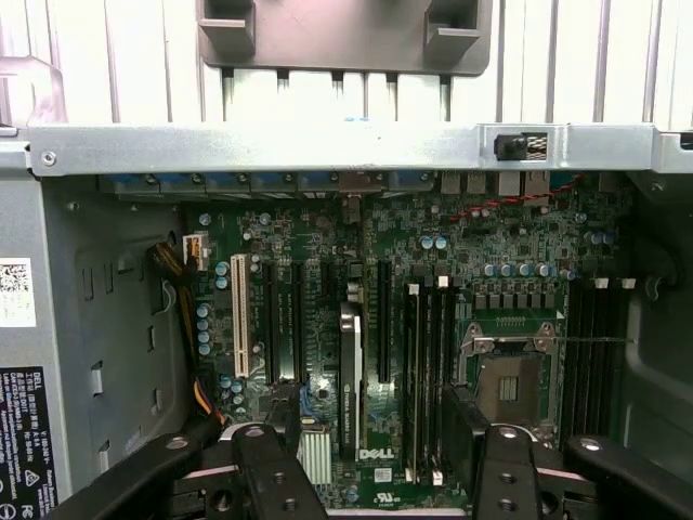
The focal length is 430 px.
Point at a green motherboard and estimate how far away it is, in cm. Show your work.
Position in the image: (376, 298)
Edge pixels: (201, 360), (561, 339)
Size in the image = sqrt((561 - 201)^2 + (360 - 339)^2) = 361 px
True size: about 26.4 cm
Distance = focal length * true size / size in the image = 430 * 26.4 / 361 = 31.4 cm
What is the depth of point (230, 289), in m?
0.299
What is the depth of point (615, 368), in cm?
32.3
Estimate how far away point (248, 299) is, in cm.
29.8
